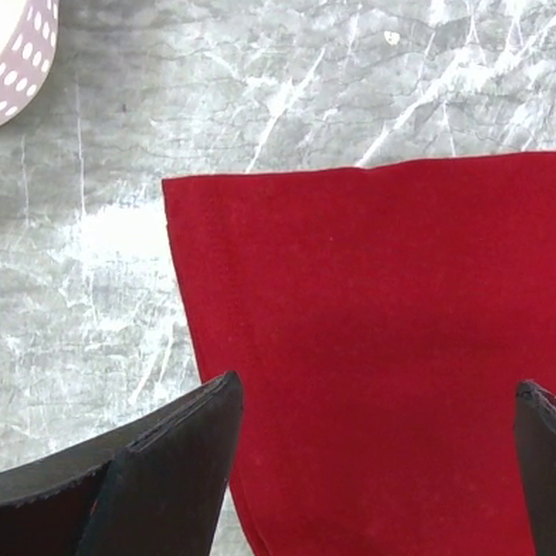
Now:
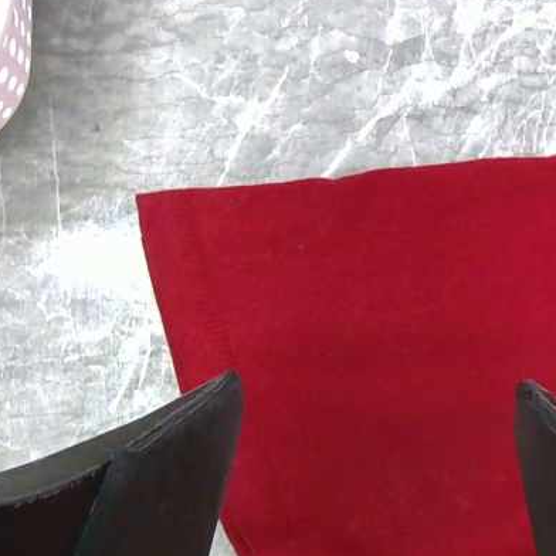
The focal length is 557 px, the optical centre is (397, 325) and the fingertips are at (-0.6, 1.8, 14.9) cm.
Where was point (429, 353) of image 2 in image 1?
[459, 355]
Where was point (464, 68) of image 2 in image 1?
[510, 54]
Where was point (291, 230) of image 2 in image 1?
[321, 221]
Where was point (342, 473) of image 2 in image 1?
[365, 475]
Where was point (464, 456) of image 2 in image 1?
[492, 462]
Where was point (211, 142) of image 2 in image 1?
[242, 125]
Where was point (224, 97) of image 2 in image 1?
[257, 78]
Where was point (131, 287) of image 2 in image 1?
[154, 275]
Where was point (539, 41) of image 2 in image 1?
out of view
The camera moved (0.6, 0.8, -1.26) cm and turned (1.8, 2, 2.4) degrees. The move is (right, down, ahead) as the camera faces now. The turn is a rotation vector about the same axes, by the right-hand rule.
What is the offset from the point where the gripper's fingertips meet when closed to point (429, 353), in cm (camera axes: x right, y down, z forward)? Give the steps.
Same point in image 1: (459, 355)
Lens distortion: small
With the camera's turn undone = (459, 355) rotated by (-1.8, -2, -2.4) degrees = (441, 370)
Disparity in y = 370 - 353 = 17 px
Pixels from centre = 370 - 325 = 45 px
Depth = (focal length · move down - pixels from centre · move ahead) / disparity = (557 · 0.8 - 45 · (-1.26)) / 17 = (445.6 - (-56.7)) / 17 = 502.3 / 17 = 29.5 cm
Right of the camera = (x - centre x) · depth / focal length = (429 - 397) · 29.5 / 557 = 1.7 cm
Down from the camera = (y - centre y) · depth / focal length = (353 - 325) · 29.5 / 557 = 1.5 cm
Offset = (right, down, depth) - fingertips = (1.7, 1.5, 29.5) - (-0.6, 1.8, 14.9) = (2.3, -0.3, 14.6) cm
Between the fingers? no
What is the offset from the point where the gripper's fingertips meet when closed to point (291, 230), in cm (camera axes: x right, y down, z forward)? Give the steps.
Same point in image 1: (321, 221)
Lens distortion: small
With the camera's turn undone = (321, 221) rotated by (-1.8, -2, -2.4) degrees = (298, 242)
Disparity in y = 242 - 230 = 12 px
Pixels from centre = 242 - 325 = -83 px
Depth = (focal length · move down - pixels from centre · move ahead) / disparity = (557 · 0.8 - (-83) · (-1.26)) / 12 = (445.6 - 104.58) / 12 = 341.02 / 12 = 28.4 cm
Right of the camera = (x - centre x) · depth / focal length = (291 - 397) · 28.4 / 557 = -5.4 cm
Down from the camera = (y - centre y) · depth / focal length = (230 - 325) · 28.4 / 557 = -4.8 cm
Offset = (right, down, depth) - fingertips = (-5.4, -4.8, 28.4) - (-0.6, 1.8, 14.9) = (-4.8, -6.6, 13.5) cm
Between the fingers? no
